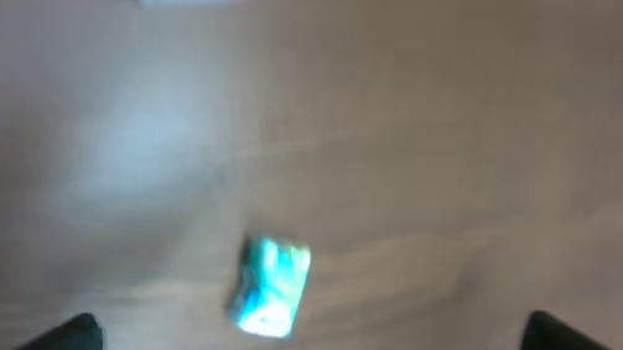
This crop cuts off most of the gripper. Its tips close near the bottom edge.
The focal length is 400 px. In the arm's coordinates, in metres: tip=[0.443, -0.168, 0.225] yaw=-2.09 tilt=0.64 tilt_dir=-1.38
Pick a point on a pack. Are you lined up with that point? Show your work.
Pack: pixel (270, 287)
Where the gripper would land if lowered straight down: (142, 222)
Error right in the image: about 0.090 m
Error up in the image: about -0.053 m
Image right, in the arm's axes = (cos(yaw), sin(yaw)) = (cos(-2.09), sin(-2.09)) = (-0.496, -0.868)
Image up, in the arm's axes = (-sin(yaw), cos(yaw)) = (0.868, -0.496)
Move = error right * image right + error up * image up = 0.090 * (-0.496, -0.868) + (-0.053) * (0.868, -0.496) = (-0.091, -0.052) m
New position = tip + move = (0.443, -0.168) + (-0.091, -0.052) = (0.352, -0.220) m
Distance to move = sqrt((-0.091)^2 + (-0.052)^2) = 0.105 m
Lined up (within 0.02 m)? 0.105 >= 0.02, so no
